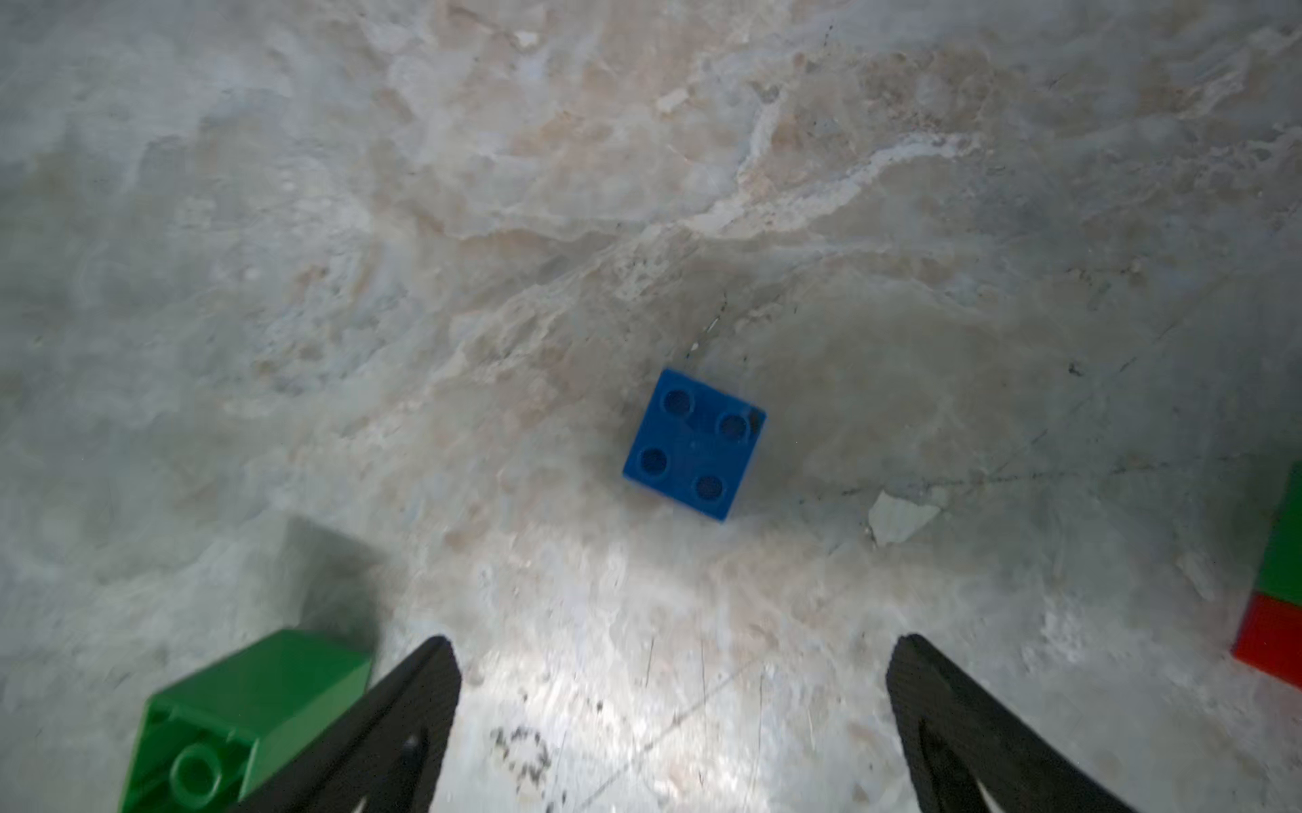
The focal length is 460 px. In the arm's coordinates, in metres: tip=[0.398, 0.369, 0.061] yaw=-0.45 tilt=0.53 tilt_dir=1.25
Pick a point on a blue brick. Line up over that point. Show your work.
Blue brick: at (698, 433)
Going straight down, the gripper lands at: (678, 582)
Offset right in the image ~ 0.007 m
Offset up in the image ~ 0.045 m
Image right, in the arm's axes = (cos(yaw), sin(yaw)) = (cos(-0.45), sin(-0.45)) = (0.900, -0.435)
Image up, in the arm's axes = (-sin(yaw), cos(yaw)) = (0.435, 0.900)
Move = offset right * image right + offset up * image up = 0.007 * (0.900, -0.435) + 0.045 * (0.435, 0.900) = (0.026, 0.037) m
Goal = tip + move = (0.398, 0.369) + (0.026, 0.037) = (0.424, 0.406) m
Length of the move = sqrt(0.026**2 + 0.037**2) = 0.045 m
Lined up before the move (within 0.02 m)? 0.045 >= 0.02, so no
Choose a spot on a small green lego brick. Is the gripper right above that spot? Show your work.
Small green lego brick: at (228, 723)
Going straight down, the gripper lands at: (678, 582)
Offset right in the image ~ -0.113 m
Offset up in the image ~ -0.026 m
Image right, in the arm's axes = (cos(yaw), sin(yaw)) = (cos(-0.45), sin(-0.45)) = (0.900, -0.435)
Image up, in the arm's axes = (-sin(yaw), cos(yaw)) = (0.435, 0.900)
Move = offset right * image right + offset up * image up = -0.113 * (0.900, -0.435) + (-0.026) * (0.435, 0.900) = (-0.113, 0.026) m
Goal = tip + move = (0.398, 0.369) + (-0.113, 0.026) = (0.285, 0.395) m
Length of the move = sqrt((-0.113)**2 + 0.026**2) = 0.116 m
Lined up (within 0.02 m)? 0.116 >= 0.02, so no
